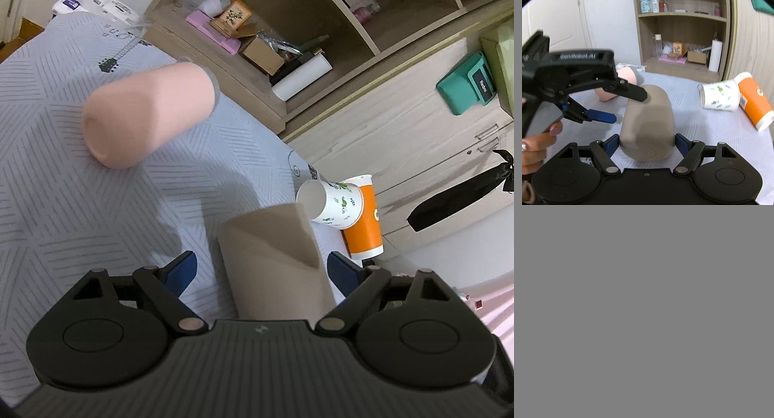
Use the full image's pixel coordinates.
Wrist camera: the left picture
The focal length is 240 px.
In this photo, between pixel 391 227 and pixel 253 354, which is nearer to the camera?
pixel 253 354

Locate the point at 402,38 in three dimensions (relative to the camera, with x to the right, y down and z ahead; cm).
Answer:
(34.9, -39.2, 40.8)

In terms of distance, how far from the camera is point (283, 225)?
158 mm

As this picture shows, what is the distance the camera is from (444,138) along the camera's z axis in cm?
54.9

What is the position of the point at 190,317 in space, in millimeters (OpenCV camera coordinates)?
(-21, 36, 64)

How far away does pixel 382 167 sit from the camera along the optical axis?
68.0 cm

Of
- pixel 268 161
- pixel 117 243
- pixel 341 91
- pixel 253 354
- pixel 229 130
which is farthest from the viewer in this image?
pixel 341 91

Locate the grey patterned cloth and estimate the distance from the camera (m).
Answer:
(64,199), 0.118 m

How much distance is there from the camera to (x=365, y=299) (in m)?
0.070

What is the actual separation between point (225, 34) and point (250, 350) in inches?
26.64

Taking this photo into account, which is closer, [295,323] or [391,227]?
[295,323]

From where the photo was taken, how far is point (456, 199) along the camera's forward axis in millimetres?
613

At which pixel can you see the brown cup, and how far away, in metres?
[273, 257], 0.152 metres

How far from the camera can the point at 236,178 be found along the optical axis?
0.253 meters

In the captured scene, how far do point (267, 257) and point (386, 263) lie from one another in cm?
147.6

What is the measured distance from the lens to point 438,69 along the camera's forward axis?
15.44 inches

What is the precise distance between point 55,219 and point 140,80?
0.106 m

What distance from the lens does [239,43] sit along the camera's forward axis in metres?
0.592

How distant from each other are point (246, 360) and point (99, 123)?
144 millimetres
